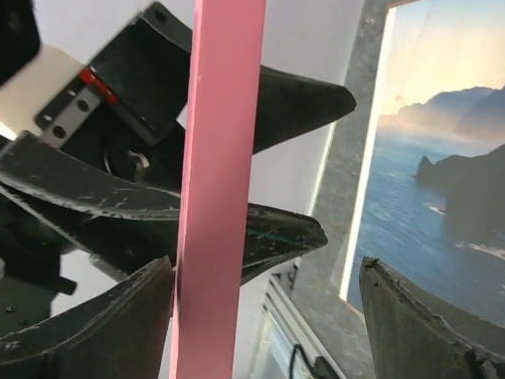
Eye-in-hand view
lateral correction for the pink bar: Left.
